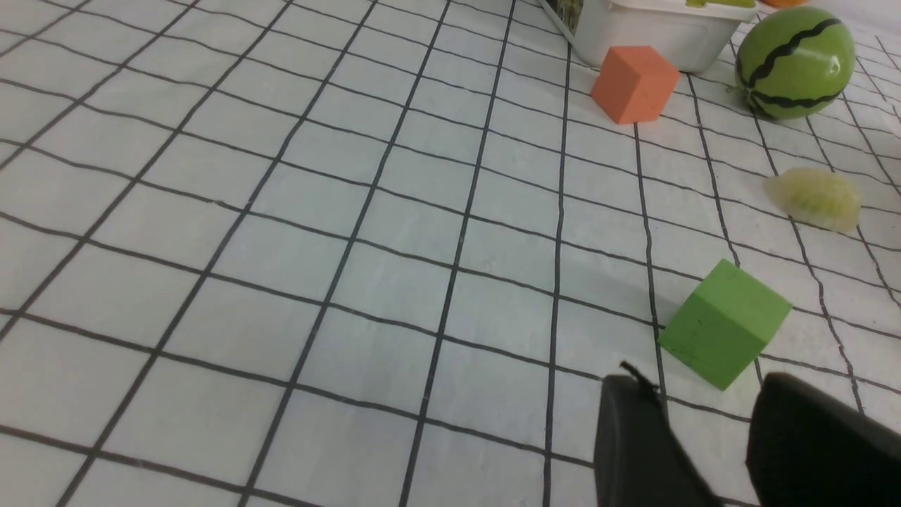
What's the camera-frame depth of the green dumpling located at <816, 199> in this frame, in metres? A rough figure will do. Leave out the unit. 0.38
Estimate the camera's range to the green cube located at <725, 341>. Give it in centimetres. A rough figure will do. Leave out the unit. 26
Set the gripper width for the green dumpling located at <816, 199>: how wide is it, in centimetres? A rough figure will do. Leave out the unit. 3
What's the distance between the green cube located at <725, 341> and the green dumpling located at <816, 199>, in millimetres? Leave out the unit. 174
